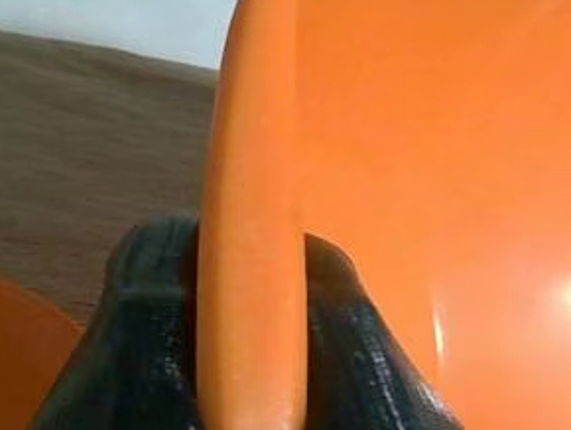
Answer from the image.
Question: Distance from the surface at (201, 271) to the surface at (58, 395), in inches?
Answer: 0.6

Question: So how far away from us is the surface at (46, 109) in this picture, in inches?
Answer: 9.6

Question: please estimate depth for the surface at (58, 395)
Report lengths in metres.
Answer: 0.062

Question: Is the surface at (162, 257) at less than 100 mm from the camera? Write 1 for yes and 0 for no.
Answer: 1

